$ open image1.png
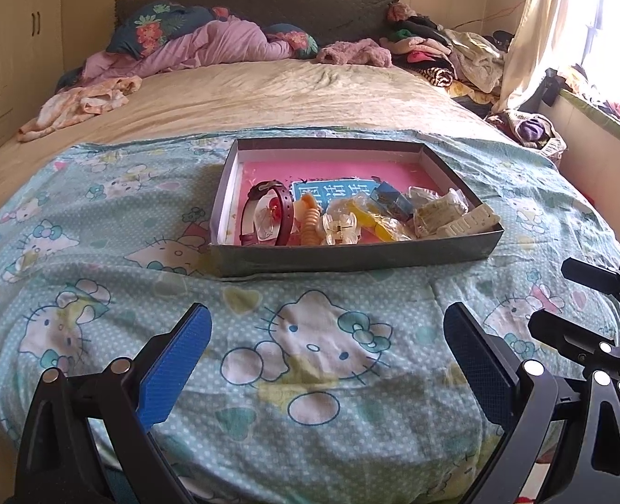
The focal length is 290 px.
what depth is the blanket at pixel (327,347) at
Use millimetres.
Close to 214 mm.

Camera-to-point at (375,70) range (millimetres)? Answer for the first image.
The point at (375,70) sits about 1192 mm away.

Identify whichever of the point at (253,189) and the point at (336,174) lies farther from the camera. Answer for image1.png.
The point at (336,174) lies farther out.

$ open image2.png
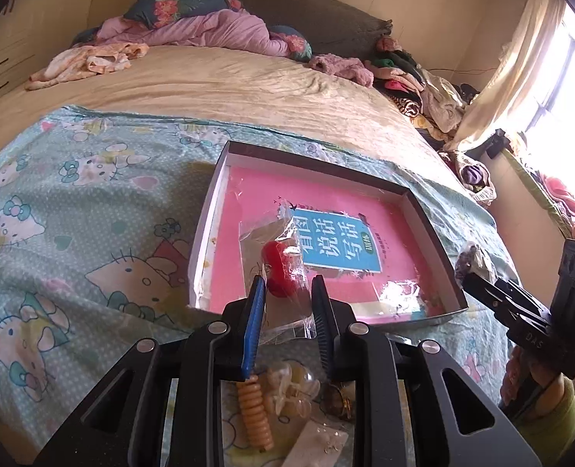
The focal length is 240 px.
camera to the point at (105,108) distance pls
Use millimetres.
Roughly 327 mm.

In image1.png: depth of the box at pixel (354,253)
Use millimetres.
I'd say 245 mm.

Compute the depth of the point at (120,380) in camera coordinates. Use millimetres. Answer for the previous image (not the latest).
Maybe 61 mm.

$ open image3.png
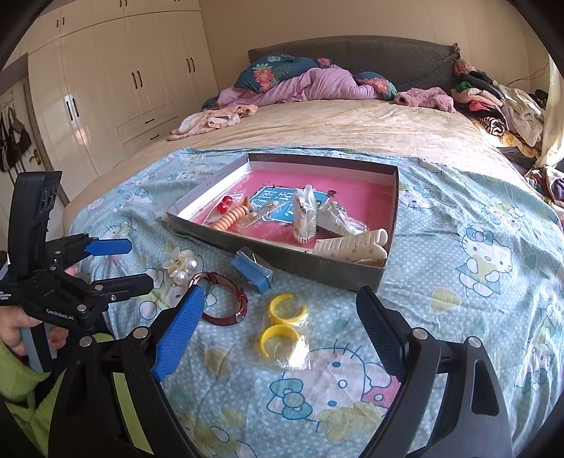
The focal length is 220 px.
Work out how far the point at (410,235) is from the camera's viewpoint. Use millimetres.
235 mm from the camera.

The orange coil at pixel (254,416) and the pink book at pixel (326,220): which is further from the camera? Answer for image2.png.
I think the pink book.

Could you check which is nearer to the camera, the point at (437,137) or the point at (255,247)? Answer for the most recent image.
The point at (255,247).

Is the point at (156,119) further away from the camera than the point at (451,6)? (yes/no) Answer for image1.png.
no

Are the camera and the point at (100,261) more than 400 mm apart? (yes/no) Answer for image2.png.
no

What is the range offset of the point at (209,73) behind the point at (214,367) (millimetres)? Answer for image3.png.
The point at (209,73) is 2104 mm farther back.

